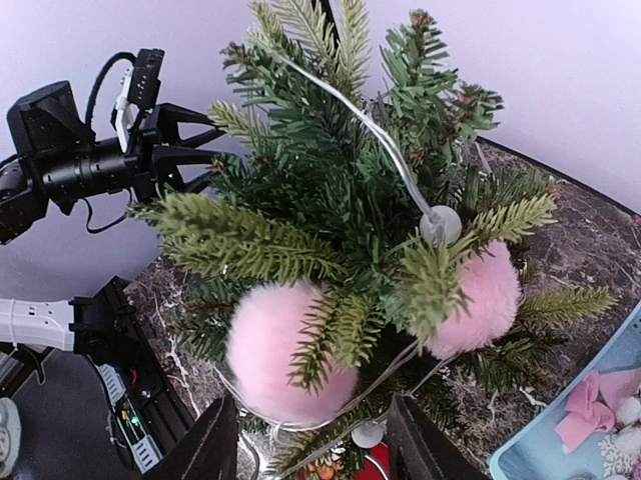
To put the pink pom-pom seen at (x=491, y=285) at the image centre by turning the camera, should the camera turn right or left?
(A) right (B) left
(A) right
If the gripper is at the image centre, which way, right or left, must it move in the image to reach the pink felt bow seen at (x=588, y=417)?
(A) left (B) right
(B) right
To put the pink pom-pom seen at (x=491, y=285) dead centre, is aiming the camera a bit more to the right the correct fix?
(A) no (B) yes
(B) yes
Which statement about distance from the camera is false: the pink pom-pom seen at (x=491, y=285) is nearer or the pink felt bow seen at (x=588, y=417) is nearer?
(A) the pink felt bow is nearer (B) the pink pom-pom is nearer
(A) the pink felt bow is nearer
